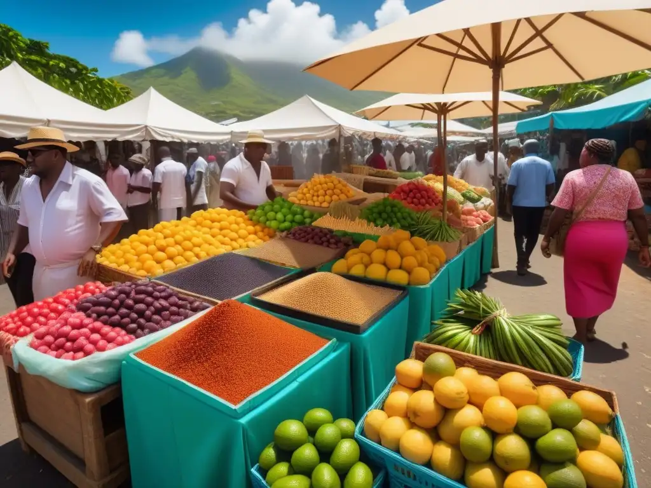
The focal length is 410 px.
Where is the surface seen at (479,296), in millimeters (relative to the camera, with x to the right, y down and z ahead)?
(847, 289, 2256)

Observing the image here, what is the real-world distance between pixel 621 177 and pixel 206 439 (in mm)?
3634

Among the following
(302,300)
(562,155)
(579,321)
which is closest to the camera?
(302,300)

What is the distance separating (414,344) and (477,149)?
6.86 metres

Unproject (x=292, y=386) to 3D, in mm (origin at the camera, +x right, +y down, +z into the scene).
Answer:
(-144, 617, 1768)

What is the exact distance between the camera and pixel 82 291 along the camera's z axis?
2668 millimetres

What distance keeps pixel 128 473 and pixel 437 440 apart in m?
1.61

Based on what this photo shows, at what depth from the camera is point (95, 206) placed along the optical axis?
294cm

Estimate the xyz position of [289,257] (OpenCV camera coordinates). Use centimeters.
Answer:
(-30, 12, 345)

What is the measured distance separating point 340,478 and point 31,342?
5.68ft

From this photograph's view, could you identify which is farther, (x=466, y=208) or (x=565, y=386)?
(x=466, y=208)

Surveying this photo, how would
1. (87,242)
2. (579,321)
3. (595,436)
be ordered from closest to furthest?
(595,436) → (87,242) → (579,321)

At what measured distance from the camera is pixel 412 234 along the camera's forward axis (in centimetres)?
432

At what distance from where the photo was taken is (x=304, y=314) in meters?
2.36

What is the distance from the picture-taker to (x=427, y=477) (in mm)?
1443

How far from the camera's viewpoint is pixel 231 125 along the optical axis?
11.0 m

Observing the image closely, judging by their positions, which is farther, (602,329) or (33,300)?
(602,329)

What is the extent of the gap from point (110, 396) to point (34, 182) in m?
1.81

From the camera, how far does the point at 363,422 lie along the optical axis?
5.57ft

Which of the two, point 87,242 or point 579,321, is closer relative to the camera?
point 87,242

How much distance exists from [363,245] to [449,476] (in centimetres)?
203

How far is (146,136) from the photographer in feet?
26.2

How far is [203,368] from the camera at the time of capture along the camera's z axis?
1.79 metres
